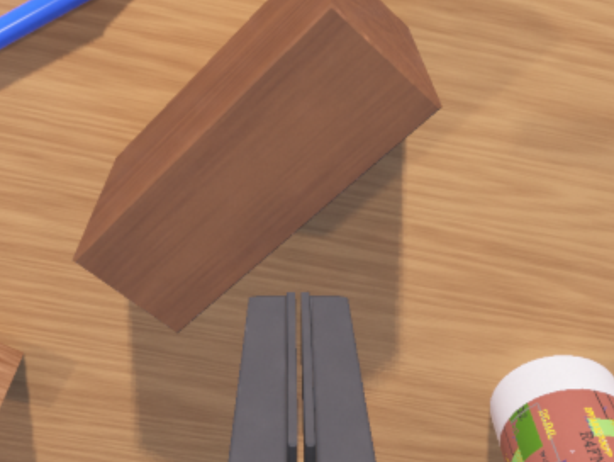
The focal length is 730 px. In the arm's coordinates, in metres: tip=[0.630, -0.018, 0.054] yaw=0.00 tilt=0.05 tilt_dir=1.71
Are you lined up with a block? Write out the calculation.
Block: pixel (256, 143)
Spot straight below the gripper: (296, 208)
Offset right in the picture ≈ -0.008 m
Offset up in the picture ≈ 0.017 m
Picture right, in the arm's axes = (cos(yaw), sin(yaw)) = (cos(0.00), sin(0.00)) = (1.000, 0.000)
Picture up, in the arm's axes = (-sin(yaw), cos(yaw)) = (0.000, 1.000)
Move = offset right × picture right + offset up × picture up = -0.008 × (1.000, 0.000) + 0.017 × (0.000, 1.000) = (-0.008, 0.017) m
New position = tip + move = (0.630, -0.018) + (-0.008, 0.017) = (0.622, -0.001) m
Distance to move = √((-0.008)² + 0.017²) = 0.019 m
Lined up (within 0.02 m)? 0.019 < 0.02, so yes
